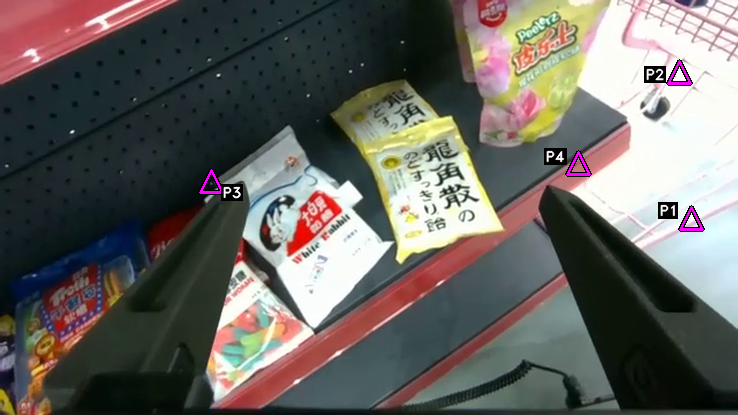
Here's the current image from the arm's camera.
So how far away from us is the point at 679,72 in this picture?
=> 103.5 cm.
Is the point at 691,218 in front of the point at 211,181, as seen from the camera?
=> No.
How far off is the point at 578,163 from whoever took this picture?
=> 51.6 cm.
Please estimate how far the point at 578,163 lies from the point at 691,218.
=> 58.8 cm.
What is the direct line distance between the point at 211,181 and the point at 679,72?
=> 122.8 cm.
